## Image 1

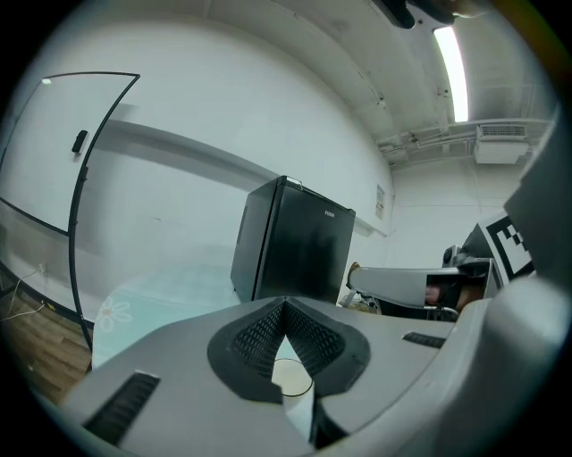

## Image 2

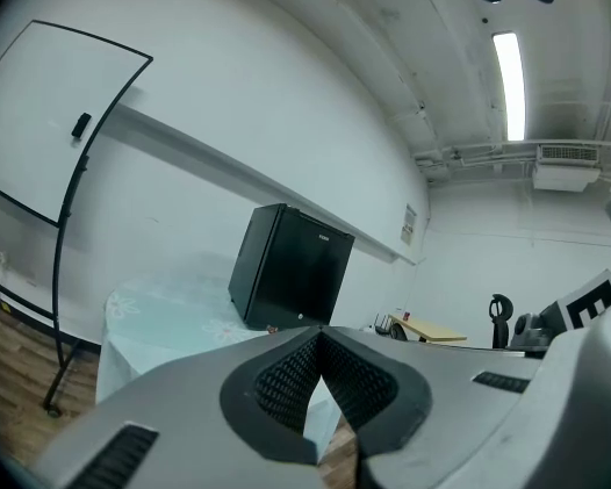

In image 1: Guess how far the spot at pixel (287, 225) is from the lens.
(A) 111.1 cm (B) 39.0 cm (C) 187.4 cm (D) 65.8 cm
(B) 39.0 cm
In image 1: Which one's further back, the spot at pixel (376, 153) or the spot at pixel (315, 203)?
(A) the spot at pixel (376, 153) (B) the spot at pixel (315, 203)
(A) the spot at pixel (376, 153)
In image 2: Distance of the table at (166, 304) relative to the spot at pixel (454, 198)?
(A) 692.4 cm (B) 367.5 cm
(B) 367.5 cm
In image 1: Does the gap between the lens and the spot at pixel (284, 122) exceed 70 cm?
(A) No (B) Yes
(B) Yes
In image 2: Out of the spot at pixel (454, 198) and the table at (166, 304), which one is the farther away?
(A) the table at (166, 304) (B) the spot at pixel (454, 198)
(B) the spot at pixel (454, 198)
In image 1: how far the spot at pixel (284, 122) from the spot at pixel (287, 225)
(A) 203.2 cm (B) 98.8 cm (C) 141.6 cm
(B) 98.8 cm
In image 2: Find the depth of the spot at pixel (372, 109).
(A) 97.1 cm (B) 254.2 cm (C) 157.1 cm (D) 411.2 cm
(C) 157.1 cm
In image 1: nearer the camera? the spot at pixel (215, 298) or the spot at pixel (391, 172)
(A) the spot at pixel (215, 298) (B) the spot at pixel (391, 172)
(A) the spot at pixel (215, 298)
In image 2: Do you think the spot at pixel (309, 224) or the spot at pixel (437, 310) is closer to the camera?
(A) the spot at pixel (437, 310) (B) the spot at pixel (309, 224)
(B) the spot at pixel (309, 224)
